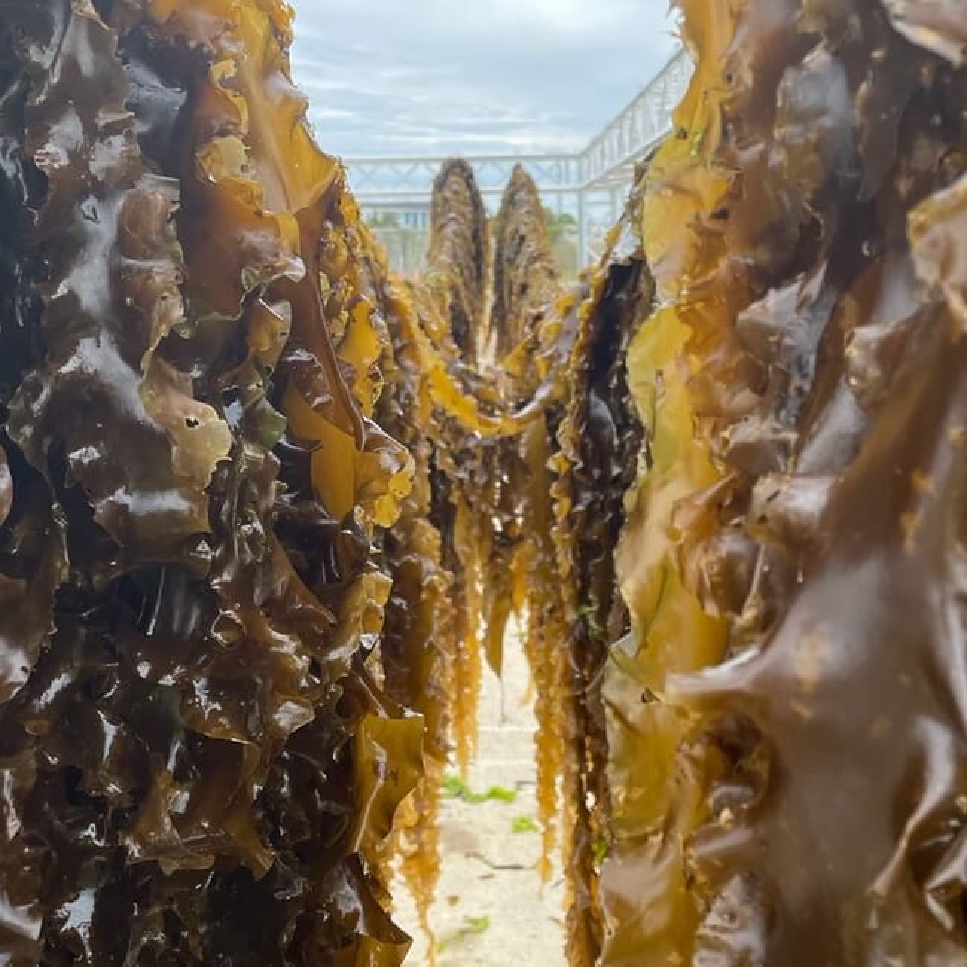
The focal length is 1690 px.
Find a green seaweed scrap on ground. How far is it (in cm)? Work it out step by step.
Position in the image: (475, 798)
Opposite edges: (444, 786), (515, 798)
Size in the image = √((515 - 444)² + (798 - 786)²) = 72 px
Actual size ≈ 16.0 cm
Depth = focal length · actual size / size in the image = 1690 · 16.0 / 72 = 375.6 cm
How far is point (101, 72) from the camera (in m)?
1.84
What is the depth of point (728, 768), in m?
1.78
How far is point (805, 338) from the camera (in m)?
1.75
